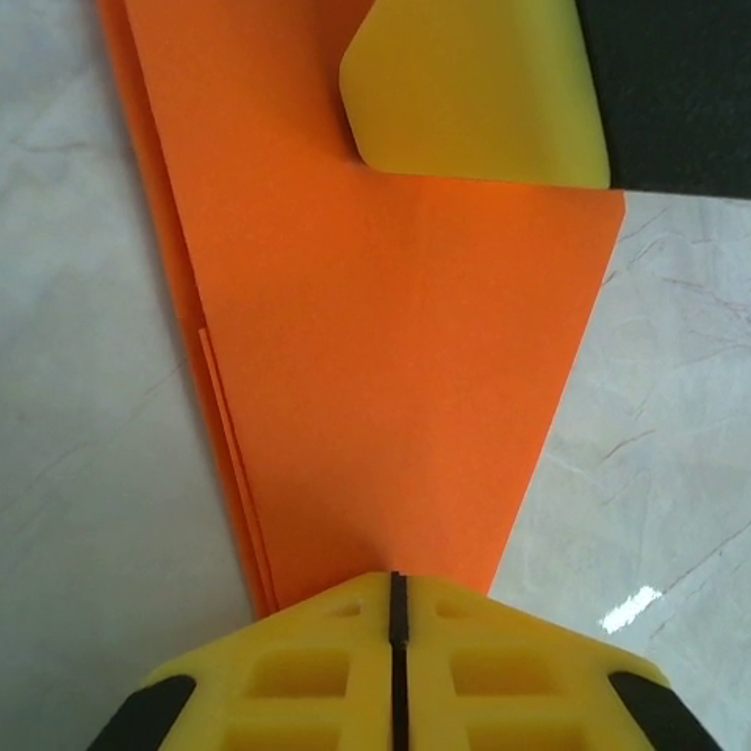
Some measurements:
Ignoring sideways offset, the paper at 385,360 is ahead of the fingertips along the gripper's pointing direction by 0.7 in.
